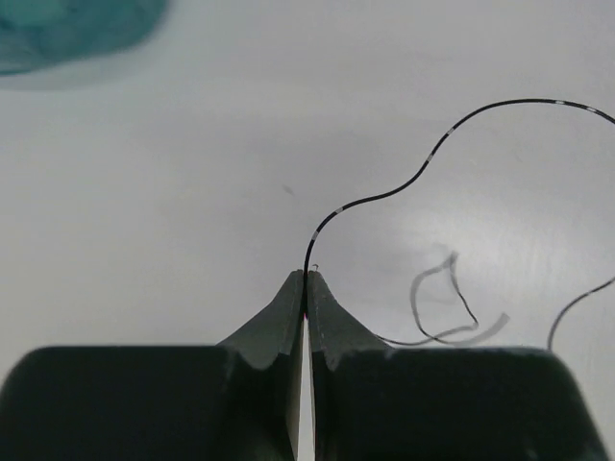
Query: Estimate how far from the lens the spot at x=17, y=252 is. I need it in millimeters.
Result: 365
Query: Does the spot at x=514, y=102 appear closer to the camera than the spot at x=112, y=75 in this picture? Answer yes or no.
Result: Yes
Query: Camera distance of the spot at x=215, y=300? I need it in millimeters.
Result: 315
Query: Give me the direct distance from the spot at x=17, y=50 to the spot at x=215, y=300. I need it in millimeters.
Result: 282
